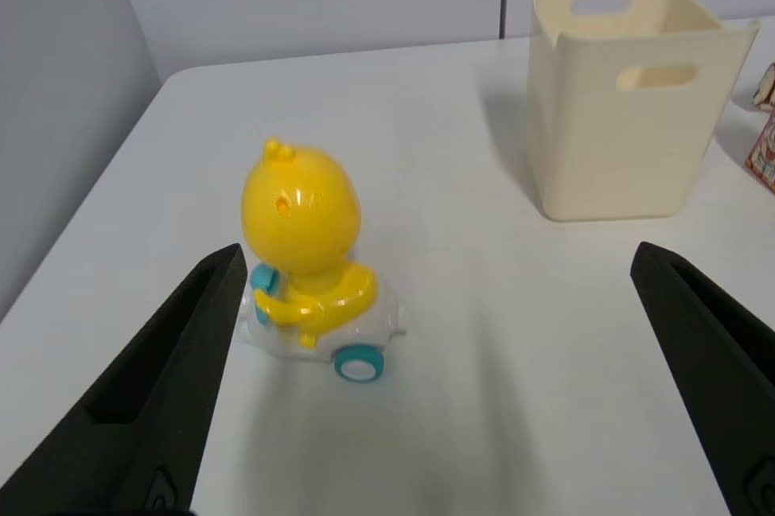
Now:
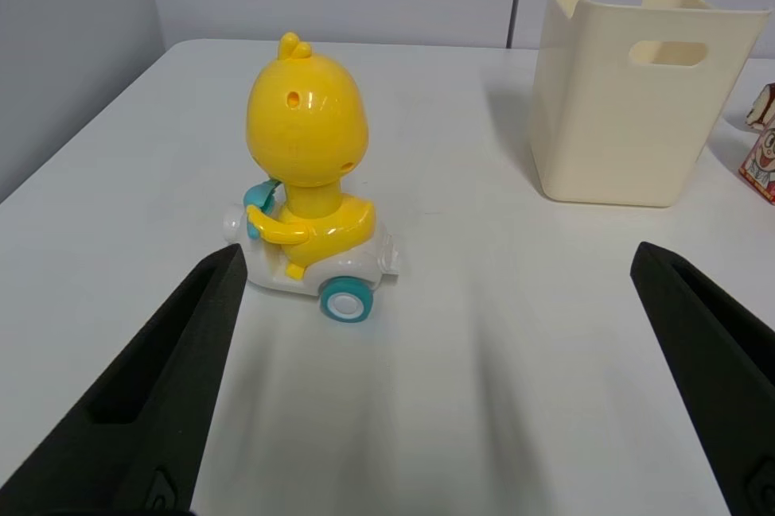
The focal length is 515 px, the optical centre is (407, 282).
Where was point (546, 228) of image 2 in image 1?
[549, 254]
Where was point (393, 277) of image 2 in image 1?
[401, 333]
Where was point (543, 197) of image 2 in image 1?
[544, 218]
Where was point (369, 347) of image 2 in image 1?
[384, 407]
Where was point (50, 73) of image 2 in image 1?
[53, 140]
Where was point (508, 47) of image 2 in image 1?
[501, 37]
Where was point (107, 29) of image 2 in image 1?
[100, 79]
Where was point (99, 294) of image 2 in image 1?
hidden
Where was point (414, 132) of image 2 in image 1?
[412, 154]
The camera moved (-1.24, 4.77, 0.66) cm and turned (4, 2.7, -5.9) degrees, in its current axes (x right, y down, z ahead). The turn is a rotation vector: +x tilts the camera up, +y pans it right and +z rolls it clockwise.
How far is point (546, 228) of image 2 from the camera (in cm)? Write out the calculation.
In image 1: (549, 254)
Lens distortion: small
With the camera's turn undone = (549, 254) rotated by (-4, -2.7, 5.9) degrees = (523, 303)
Parallax in y = 303 - 228 = 75 px
Pixels from centre = 303 - 282 = 21 px
Depth = (focal length · move down - pixels from centre · move ahead) / parallax = (515 · 4.77 - 21 · 0.66) / 75 = (2456.55 - 13.86) / 75 = 2442.69 / 75 = 32.6 cm
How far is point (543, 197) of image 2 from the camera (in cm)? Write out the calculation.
In image 1: (544, 218)
Lens distortion: small
With the camera's turn undone = (544, 218) rotated by (-4, -2.7, 5.9) degrees = (522, 268)
Parallax in y = 268 - 197 = 71 px
Pixels from centre = 268 - 282 = -14 px
Depth = (focal length · move down - pixels from centre · move ahead) / parallax = (515 · 4.77 - (-14) · 0.66) / 71 = (2456.55 - (-9.24)) / 71 = 2465.79 / 71 = 34.7 cm
